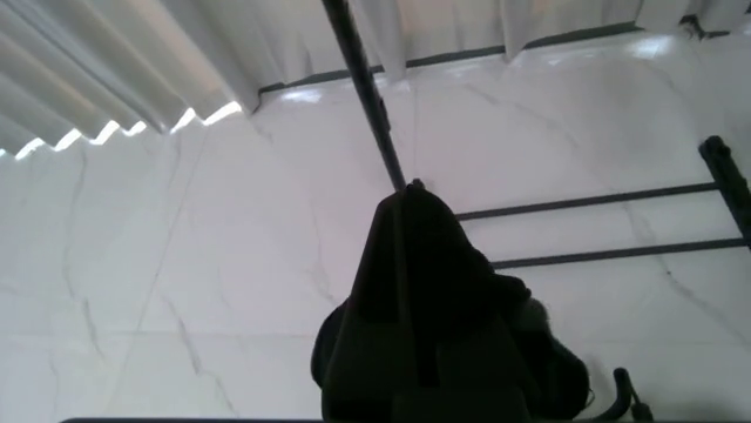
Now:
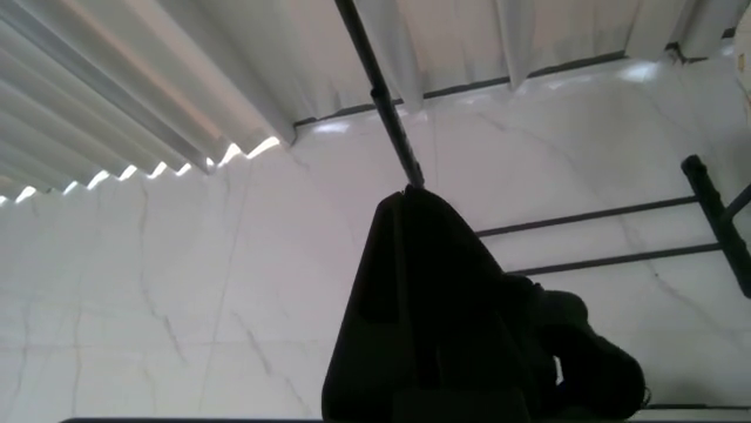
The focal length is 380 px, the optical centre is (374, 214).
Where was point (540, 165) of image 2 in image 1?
[534, 143]
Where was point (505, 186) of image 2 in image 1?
[493, 165]
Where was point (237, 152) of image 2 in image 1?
[193, 117]
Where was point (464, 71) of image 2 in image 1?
[453, 36]
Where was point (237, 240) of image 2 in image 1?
[181, 214]
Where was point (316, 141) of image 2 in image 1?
[282, 109]
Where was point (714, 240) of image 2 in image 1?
[737, 234]
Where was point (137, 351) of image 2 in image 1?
[47, 340]
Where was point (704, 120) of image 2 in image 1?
[725, 100]
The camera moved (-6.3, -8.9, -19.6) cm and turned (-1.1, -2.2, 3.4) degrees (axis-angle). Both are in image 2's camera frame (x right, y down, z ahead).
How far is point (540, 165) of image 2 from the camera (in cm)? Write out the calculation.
Same point in image 1: (534, 143)
Lens distortion: small
With the camera's turn undone = (534, 143) rotated by (1.1, 2.2, -3.4) degrees = (547, 124)
Parallax in y = 124 - 165 = -41 px
Pixels from centre = 124 - 214 = -90 px
Depth = (focal length * move down - pixels from centre * move ahead) / parallax = (380 * (-8.9) - (-90) * (-19.6)) / (-41) = (-3382 - 1764) / (-41) = -5146 / (-41) = 125.5 cm
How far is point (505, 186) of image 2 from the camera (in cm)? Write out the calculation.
Same point in image 1: (493, 165)
Lens distortion: small
With the camera's turn undone = (493, 165) rotated by (1.1, 2.2, -3.4) degrees = (506, 149)
Parallax in y = 149 - 186 = -37 px
Pixels from centre = 149 - 214 = -65 px
Depth = (focal length * move down - pixels from centre * move ahead) / parallax = (380 * (-8.9) - (-65) * (-19.6)) / (-37) = (-3382 - 1274) / (-37) = -4656 / (-37) = 125.8 cm
